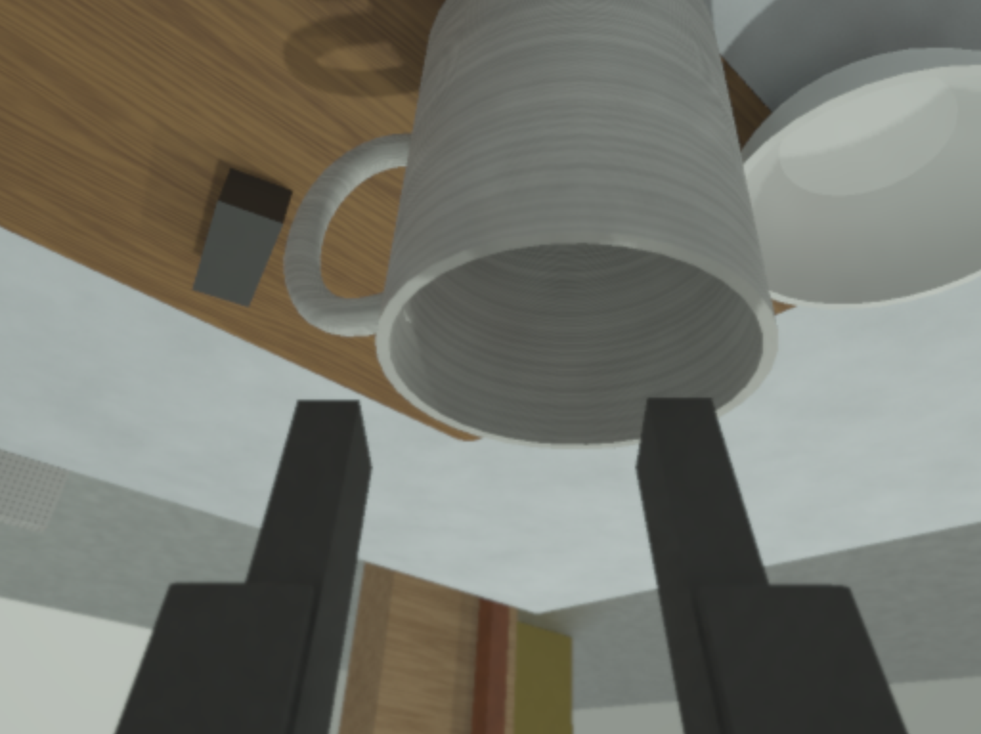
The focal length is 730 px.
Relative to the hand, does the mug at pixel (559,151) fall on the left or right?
right
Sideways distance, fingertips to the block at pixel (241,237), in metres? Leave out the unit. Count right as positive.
-0.098
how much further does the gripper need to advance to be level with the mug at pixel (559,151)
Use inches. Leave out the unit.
1.0
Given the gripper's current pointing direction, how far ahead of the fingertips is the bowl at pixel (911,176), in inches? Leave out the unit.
4.6
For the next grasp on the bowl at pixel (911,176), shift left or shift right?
right
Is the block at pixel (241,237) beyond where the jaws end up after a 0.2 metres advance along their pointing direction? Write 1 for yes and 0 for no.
0
